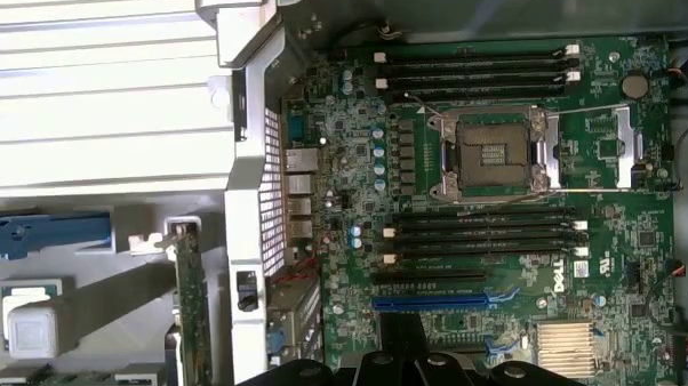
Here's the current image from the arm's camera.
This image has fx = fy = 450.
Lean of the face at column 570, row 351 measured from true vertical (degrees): 88 degrees
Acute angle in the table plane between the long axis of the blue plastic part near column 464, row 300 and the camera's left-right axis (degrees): 4 degrees
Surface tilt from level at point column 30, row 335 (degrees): 3 degrees
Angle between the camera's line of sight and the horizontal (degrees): 82 degrees
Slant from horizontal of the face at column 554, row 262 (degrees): 5 degrees
